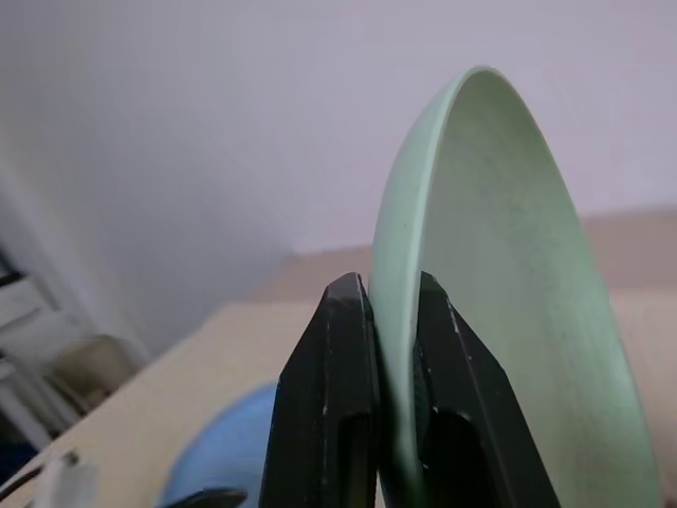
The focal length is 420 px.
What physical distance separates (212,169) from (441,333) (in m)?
0.911

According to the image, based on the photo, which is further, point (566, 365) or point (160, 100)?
point (160, 100)

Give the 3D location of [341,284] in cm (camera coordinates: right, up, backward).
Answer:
(0.2, -0.6, -7.8)

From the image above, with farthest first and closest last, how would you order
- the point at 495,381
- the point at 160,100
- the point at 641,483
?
the point at 160,100 → the point at 641,483 → the point at 495,381

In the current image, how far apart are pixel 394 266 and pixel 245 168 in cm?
83.5

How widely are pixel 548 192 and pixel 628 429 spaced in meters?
0.108

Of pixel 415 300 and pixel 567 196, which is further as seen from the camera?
pixel 567 196

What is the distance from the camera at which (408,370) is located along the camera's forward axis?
0.065 metres

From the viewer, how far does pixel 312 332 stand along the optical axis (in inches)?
2.76

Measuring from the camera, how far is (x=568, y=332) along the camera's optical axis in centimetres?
19.2

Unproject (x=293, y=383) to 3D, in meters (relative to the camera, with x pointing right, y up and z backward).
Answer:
(-0.006, -0.019, -0.062)

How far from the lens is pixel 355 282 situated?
0.079 metres

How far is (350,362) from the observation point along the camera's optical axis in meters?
0.062

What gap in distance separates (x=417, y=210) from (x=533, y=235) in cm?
13.6

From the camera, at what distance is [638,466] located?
17.0 centimetres

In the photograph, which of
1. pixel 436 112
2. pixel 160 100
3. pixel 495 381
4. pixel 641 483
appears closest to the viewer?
pixel 495 381

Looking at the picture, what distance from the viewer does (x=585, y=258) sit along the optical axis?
0.196 metres

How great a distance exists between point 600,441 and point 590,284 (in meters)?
0.069

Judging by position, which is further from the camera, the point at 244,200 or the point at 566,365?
the point at 244,200

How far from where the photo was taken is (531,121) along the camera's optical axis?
0.166 metres

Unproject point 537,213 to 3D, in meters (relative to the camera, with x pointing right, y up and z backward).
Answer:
(0.091, 0.018, -0.185)

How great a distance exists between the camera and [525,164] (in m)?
0.174

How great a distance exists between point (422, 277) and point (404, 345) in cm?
1.4
